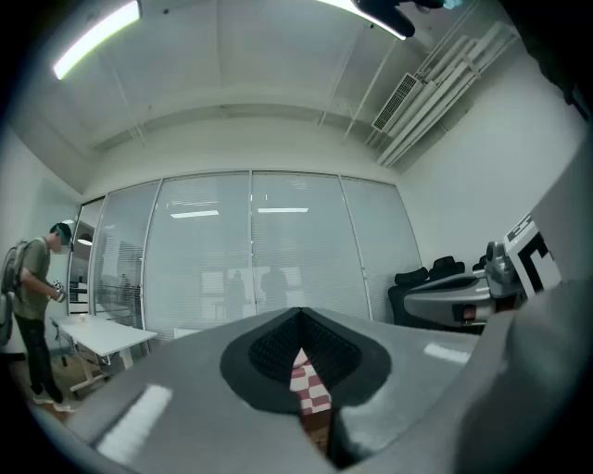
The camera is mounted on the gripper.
**Question:** Looking at this photo, what's the depth of the spot at pixel column 395, row 302 in meters? Roughly is fine.
**Answer:** 1.1 meters

**Question:** What's the distance to the spot at pixel column 383, row 266 from the camera position in meters? Roughly is fine.
**Answer:** 1.4 meters

**Question:** Determine whether the spot at pixel column 344, row 149 is located at a distance greater than 2.8 meters from the camera. (yes/no)
**Answer:** No

**Question:** The spot at pixel column 292, row 135 is it farther from camera than the spot at pixel column 266, row 237? (yes/no)
**Answer:** Yes

**Question:** distance from camera to the spot at pixel column 289, row 206 in meters? Roughly is fine.
**Answer:** 1.3 meters

**Question:** Estimate how far from the lens the spot at pixel column 389, row 155 is. Measure in meters. Roughly is fine.
**Answer:** 1.7 meters

**Question:** Measure the spot at pixel column 383, row 266 to the spot at pixel column 289, row 206, straight line. Measure in meters. Roughly is fine.
**Answer:** 1.2 meters

**Question:** Distance from the spot at pixel column 344, row 149 to the spot at pixel column 266, row 237 in meters? Roughly is fine.
**Answer:** 1.7 meters

